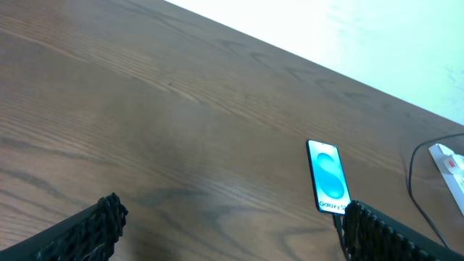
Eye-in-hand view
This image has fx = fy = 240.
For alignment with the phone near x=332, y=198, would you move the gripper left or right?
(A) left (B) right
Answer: B
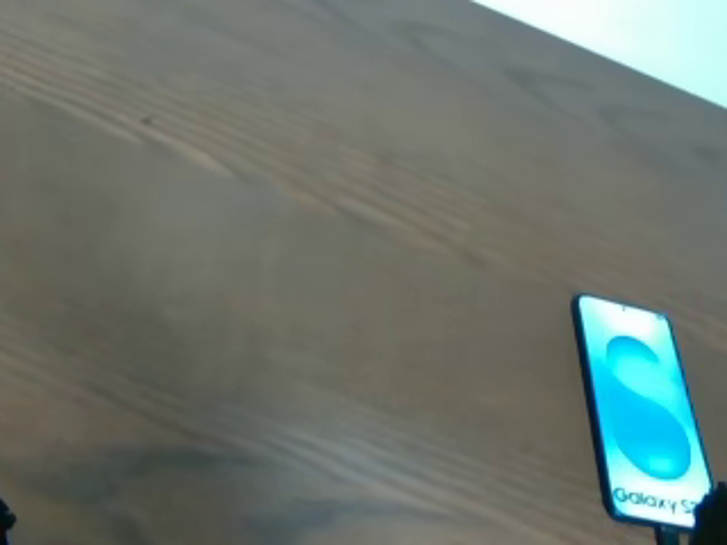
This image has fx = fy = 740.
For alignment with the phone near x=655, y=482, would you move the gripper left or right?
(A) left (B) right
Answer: B
